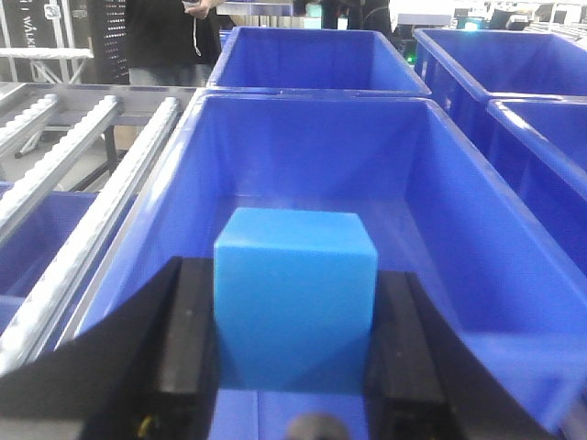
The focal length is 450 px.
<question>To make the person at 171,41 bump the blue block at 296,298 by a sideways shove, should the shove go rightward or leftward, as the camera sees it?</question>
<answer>Rightward</answer>
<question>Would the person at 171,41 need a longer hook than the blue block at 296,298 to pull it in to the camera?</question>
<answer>Yes</answer>
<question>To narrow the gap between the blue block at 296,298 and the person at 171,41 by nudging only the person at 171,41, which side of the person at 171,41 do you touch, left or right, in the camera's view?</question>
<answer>Left</answer>
